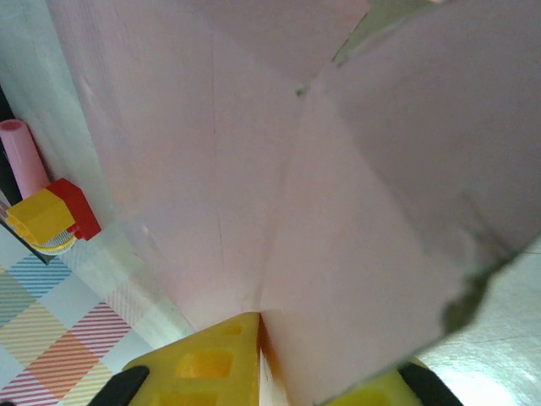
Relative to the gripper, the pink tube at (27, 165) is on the left.
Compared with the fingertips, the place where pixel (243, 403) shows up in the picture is lower.
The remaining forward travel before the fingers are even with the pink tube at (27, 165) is 23 cm.
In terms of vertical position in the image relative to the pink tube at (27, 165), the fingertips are further down.
